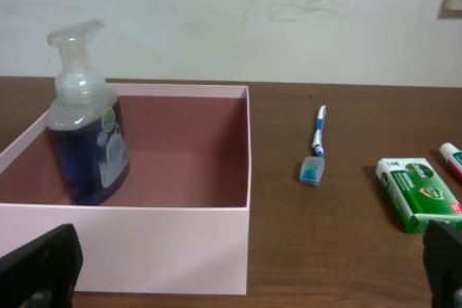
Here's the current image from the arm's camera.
Question: From the fingertips, how far forward (along the gripper axis) is the bottle at [84, 119]? Tell me briefly.
Answer: About 19.7 cm, forward only.

Question: In this wrist-cam shot, is the bottle at [84, 119] on the left or the right side of the fingers? Tell me briefly.
Answer: From what I can see, left.

